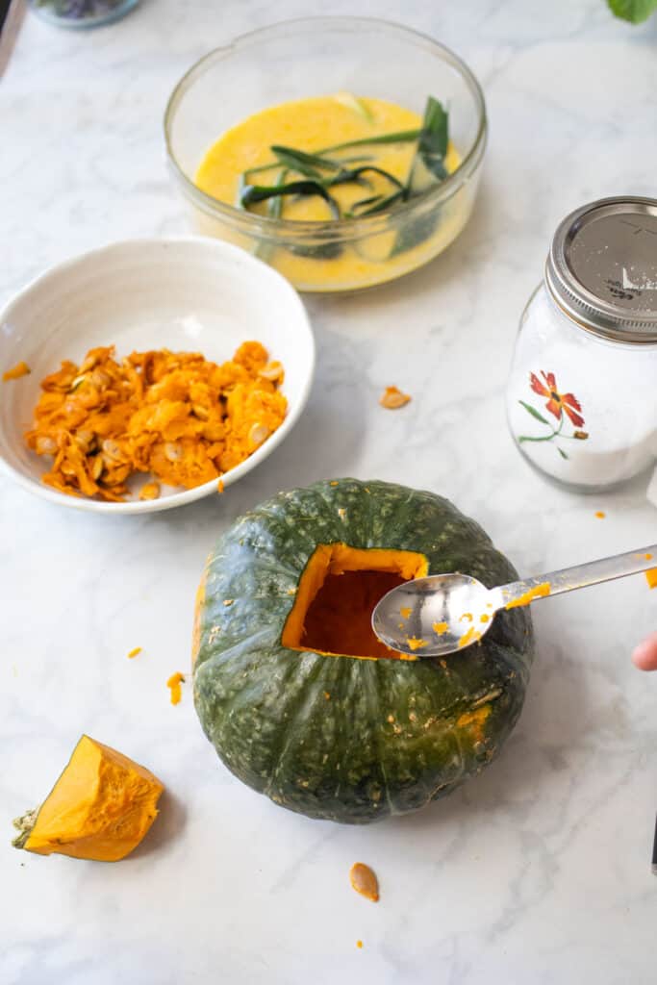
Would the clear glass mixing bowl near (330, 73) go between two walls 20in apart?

yes

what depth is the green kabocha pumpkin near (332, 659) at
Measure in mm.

637

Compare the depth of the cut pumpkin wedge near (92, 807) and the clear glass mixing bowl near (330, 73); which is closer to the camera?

cut pumpkin wedge

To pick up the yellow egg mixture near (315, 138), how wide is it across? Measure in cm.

16.8

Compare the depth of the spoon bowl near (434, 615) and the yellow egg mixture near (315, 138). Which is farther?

yellow egg mixture

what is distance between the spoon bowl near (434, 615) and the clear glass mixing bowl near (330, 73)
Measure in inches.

18.9

